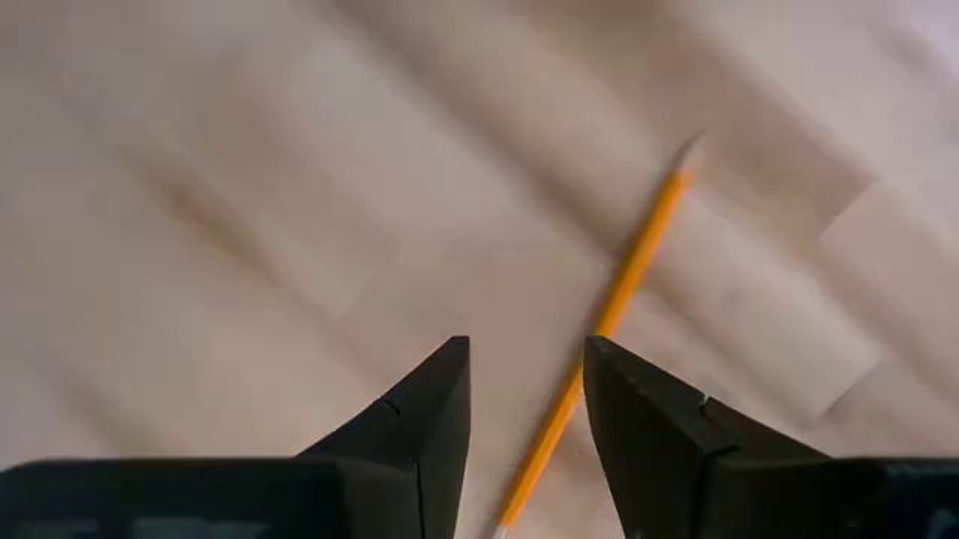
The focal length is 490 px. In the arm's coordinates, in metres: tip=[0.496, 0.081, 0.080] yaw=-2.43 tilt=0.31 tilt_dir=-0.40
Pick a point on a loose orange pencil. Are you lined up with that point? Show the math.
Loose orange pencil: pixel (613, 309)
Where the gripper would land: (546, 303)
Offset right in the picture ≈ 0.025 m
Offset up in the picture ≈ -0.002 m
Picture right, in the arm's axes = (cos(yaw), sin(yaw)) = (cos(-2.43), sin(-2.43)) = (-0.757, -0.653)
Picture up, in the arm's axes = (-sin(yaw), cos(yaw)) = (0.653, -0.757)
Move = offset right × picture right + offset up × picture up = 0.025 × (-0.757, -0.653) + (-0.002) × (0.653, -0.757) = (-0.020, -0.015) m
New position = tip + move = (0.496, 0.081) + (-0.020, -0.015) = (0.476, 0.066) m
Length of the move = √((-0.020)² + (-0.015)²) = 0.025 m
Lined up (within 0.02 m)? 0.025 ≥ 0.02, so no
